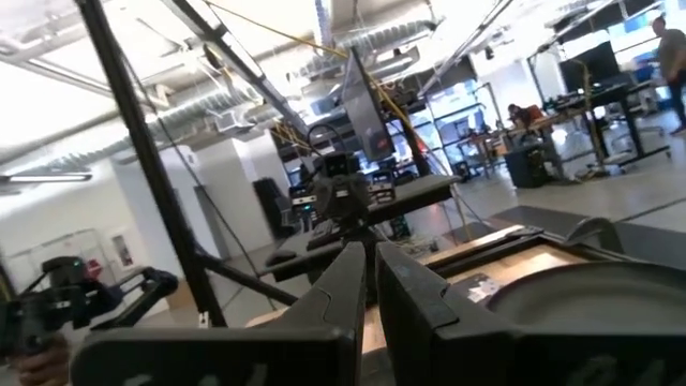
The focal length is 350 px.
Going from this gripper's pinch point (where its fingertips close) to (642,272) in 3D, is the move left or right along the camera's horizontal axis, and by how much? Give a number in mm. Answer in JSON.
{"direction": "right", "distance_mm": 387}

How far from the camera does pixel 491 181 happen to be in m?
5.356

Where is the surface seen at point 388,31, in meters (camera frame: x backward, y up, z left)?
(-4.469, 2.115, -0.626)

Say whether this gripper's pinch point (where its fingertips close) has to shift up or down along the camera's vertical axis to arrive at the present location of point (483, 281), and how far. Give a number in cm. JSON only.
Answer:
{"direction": "down", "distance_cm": 14.3}

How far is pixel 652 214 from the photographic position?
2545 mm

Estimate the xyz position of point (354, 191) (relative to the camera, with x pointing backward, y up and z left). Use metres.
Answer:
(-0.562, 0.005, -0.023)

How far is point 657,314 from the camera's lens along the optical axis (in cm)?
40.5

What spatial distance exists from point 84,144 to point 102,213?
119.7 cm

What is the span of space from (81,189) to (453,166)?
5578mm

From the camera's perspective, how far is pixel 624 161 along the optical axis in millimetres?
3785

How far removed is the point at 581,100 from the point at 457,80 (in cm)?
210.1

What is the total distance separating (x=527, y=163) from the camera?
4.420 metres

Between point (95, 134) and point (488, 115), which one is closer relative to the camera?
point (95, 134)

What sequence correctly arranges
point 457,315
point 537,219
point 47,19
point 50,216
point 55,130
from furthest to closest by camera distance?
point 50,216 → point 55,130 → point 537,219 → point 47,19 → point 457,315

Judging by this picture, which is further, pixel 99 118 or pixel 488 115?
pixel 488 115

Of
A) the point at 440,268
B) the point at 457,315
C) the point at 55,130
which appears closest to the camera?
the point at 457,315

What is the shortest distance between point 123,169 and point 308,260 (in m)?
5.054

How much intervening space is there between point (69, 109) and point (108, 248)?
6.856 ft

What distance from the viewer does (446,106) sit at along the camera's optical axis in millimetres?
5500

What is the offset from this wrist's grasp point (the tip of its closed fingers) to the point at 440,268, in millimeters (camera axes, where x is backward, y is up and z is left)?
(-653, -145, -210)

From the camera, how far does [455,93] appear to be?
17.931 feet

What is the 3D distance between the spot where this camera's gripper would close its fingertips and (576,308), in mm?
498

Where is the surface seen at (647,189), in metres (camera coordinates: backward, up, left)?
(-3.069, 0.048, -2.762)

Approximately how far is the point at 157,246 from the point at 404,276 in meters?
5.855

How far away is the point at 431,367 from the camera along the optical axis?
0.062 meters

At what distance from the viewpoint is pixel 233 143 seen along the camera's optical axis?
222.94 inches

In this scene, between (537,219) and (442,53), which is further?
(442,53)
